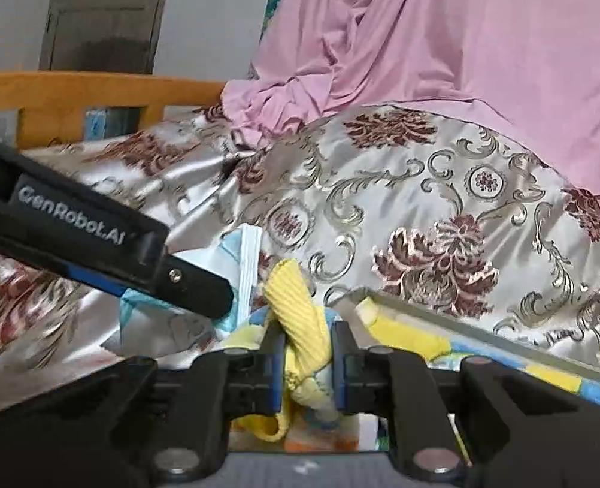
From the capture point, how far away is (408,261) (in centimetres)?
57.5

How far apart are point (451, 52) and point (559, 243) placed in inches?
23.85

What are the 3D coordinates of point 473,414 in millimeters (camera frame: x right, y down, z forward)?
(34, 34, 79)

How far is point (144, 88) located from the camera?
0.749 meters

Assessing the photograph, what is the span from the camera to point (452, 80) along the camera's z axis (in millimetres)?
944

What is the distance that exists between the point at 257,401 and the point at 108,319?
0.319 metres

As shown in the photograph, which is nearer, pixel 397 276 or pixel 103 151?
pixel 397 276

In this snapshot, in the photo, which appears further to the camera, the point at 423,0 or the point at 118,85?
the point at 423,0

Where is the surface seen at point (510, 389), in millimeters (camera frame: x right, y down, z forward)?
(42, 30, 79)

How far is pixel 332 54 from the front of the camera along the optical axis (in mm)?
1110

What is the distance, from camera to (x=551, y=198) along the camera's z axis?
57.5 centimetres

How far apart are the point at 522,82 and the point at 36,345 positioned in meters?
1.019

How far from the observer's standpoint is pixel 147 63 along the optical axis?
155.5 centimetres

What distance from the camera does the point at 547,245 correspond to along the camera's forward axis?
536mm

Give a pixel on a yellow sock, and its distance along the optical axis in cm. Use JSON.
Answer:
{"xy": [299, 318], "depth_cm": 13.1}

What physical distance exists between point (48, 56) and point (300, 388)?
2.434 m

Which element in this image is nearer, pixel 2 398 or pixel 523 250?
pixel 2 398

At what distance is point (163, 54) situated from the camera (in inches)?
59.08
